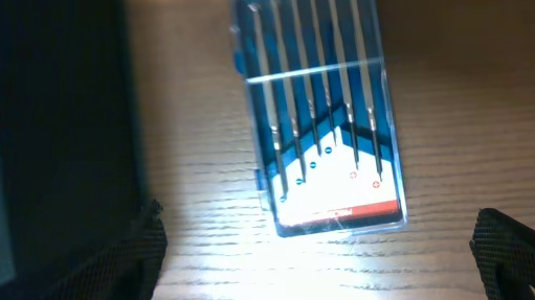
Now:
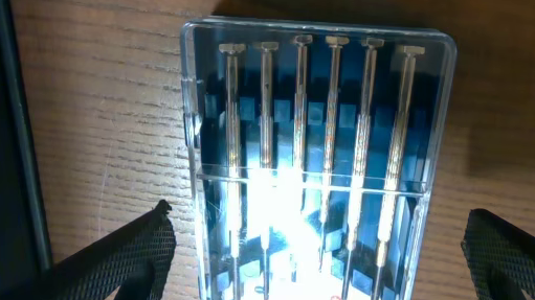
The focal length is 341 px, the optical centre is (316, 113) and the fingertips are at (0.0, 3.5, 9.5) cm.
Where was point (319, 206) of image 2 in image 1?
[324, 95]
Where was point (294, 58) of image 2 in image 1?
[290, 4]
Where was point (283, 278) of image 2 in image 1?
[313, 162]
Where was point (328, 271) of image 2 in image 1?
[341, 142]
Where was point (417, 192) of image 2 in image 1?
[377, 58]
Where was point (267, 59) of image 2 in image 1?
[275, 9]
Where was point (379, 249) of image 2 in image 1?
[369, 116]
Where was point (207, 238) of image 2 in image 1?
[257, 137]
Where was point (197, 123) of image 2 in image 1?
[241, 57]
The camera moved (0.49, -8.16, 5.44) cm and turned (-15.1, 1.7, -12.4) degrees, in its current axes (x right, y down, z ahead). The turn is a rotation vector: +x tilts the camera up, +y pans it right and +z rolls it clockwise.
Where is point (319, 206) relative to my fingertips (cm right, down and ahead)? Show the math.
Same point in image 1: (324, 95)
Lens distortion: small
With the camera's turn undone = (324, 95) rotated by (15.1, -1.7, 12.4) degrees = (328, 3)
Parallax in y = 3 - 206 = -203 px
Pixels from centre = 3 - 113 = -110 px
Depth = (focal length × move down - pixels from centre × move ahead) / parallax = (341 × (-8.16) - (-110) × 5.44) / (-203) = (-2782.56 - (-598.4)) / (-203) = -2184.16 / (-203) = 10.8 cm
Right of the camera = (x - centre x) × depth / focal length = (319 - 316) × 10.8 / 341 = 0.1 cm
Down from the camera = (y - centre y) × depth / focal length = (206 - 113) × 10.8 / 341 = 2.9 cm
From the fingertips = (right, down, depth) - fingertips = (0.1, 2.9, 10.8) - (0.0, 3.5, 9.5) = (0.1, -0.6, 1.3) cm
Would closing now pinch that exact spot? maybe
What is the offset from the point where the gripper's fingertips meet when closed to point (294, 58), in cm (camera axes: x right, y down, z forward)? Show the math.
Same point in image 1: (290, 4)
Lens distortion: small
With the camera's turn undone = (290, 4) rotated by (15.1, -1.7, 12.4) degrees = (314, -111)
Parallax in y = -111 - 58 = -169 px
Pixels from centre = -111 - 113 = -224 px
Depth = (focal length × move down - pixels from centre × move ahead) / parallax = (341 × (-8.16) - (-224) × 5.44) / (-169) = (-2782.56 - (-1218.56)) / (-169) = -1564 / (-169) = 9.3 cm
Right of the camera = (x - centre x) × depth / focal length = (294 - 316) × 9.3 / 341 = -0.6 cm
Down from the camera = (y - centre y) × depth / focal length = (58 - 113) × 9.3 / 341 = -1.5 cm
From the fingertips = (right, down, depth) - fingertips = (-0.6, -1.5, 9.3) - (0.0, 3.5, 9.5) = (-0.6, -5.0, -0.2) cm
Would closing now pinch that exact spot? no
